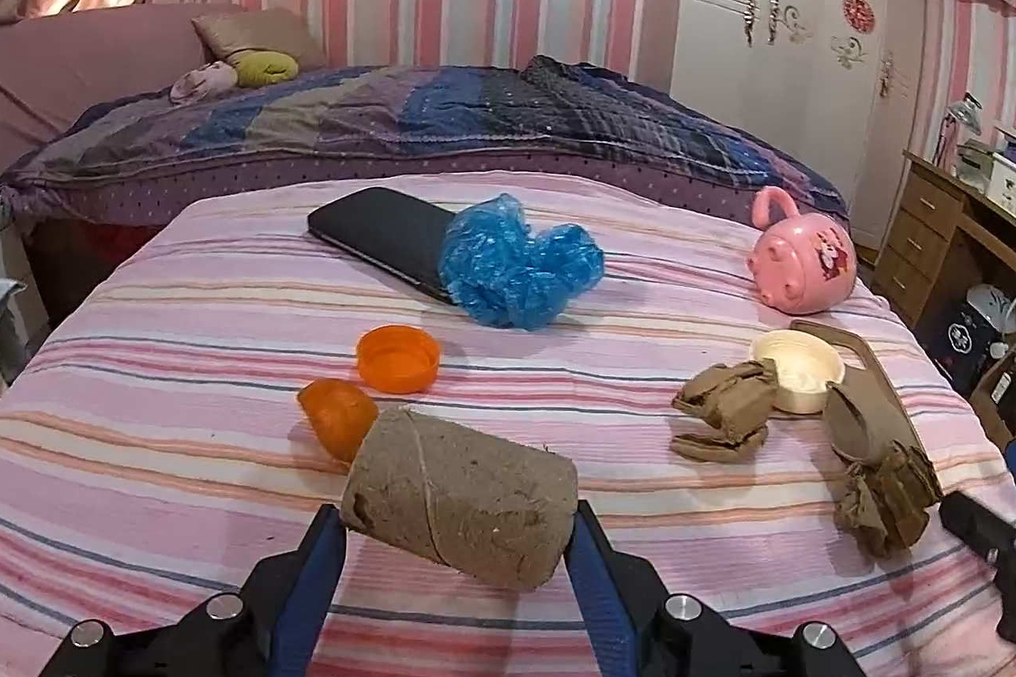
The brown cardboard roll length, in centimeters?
5.3
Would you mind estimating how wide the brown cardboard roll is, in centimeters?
3.4
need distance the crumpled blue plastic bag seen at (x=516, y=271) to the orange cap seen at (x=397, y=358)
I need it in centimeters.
7.6
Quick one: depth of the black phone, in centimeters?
32.3
